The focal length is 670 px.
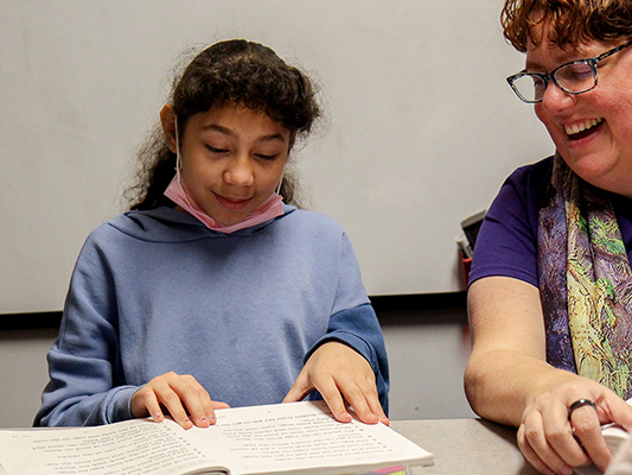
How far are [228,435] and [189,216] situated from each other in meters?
0.49

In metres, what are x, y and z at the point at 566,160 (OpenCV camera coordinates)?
(0.38, -0.12, 1.06)

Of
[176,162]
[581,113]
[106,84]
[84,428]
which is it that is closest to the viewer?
[84,428]

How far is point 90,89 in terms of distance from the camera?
1.69m

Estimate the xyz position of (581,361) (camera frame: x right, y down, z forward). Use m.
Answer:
(0.38, 0.18, 1.00)

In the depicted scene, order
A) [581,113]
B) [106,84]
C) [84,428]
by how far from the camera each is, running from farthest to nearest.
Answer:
[106,84] > [581,113] > [84,428]

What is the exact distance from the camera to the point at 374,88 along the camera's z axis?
1775 millimetres

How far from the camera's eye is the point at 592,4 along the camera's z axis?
38.2 inches

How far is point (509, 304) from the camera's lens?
101cm

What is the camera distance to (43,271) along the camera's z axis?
1.70 metres

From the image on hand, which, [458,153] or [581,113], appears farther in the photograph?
[458,153]

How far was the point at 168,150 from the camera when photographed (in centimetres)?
122

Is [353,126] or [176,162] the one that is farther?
[353,126]

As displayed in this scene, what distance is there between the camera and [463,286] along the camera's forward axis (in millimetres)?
1803

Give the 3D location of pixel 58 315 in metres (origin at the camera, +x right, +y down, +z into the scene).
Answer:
(-0.68, 0.21, 1.71)

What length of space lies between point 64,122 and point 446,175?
1.01 m

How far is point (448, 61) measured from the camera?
178 centimetres

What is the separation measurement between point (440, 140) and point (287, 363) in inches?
36.5

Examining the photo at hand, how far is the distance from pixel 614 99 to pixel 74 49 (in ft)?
4.21

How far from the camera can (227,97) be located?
1.01 meters

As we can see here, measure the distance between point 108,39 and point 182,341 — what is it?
0.98 m

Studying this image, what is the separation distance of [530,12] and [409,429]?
637mm

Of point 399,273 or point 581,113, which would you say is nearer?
point 581,113
